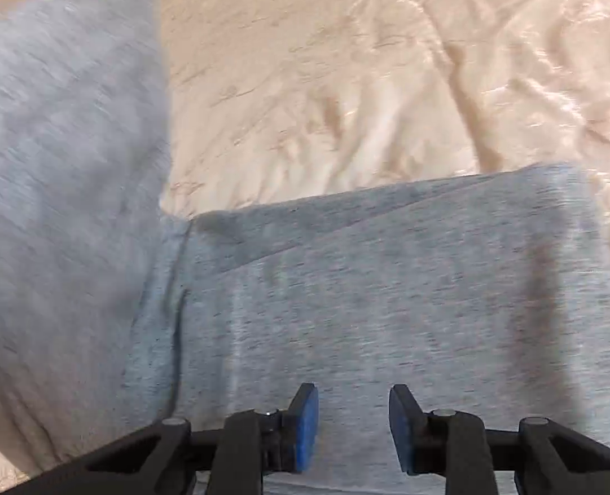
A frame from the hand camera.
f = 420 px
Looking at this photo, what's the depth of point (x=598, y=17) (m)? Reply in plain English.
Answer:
Point (x=598, y=17) appears at a camera distance of 0.276 metres.
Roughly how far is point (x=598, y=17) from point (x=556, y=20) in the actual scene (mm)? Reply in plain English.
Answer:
The distance separating point (x=598, y=17) and point (x=556, y=20) is roughly 44 millimetres.
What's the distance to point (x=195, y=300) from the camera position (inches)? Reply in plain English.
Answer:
Point (x=195, y=300) is at a depth of 12.0 inches.
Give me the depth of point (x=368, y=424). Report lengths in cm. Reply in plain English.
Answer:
From the lens, point (x=368, y=424) is about 20.0 centimetres away.
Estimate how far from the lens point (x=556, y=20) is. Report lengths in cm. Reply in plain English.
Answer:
The z-distance from the camera to point (x=556, y=20) is 29.7 centimetres.
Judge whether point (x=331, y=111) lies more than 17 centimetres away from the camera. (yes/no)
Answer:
yes
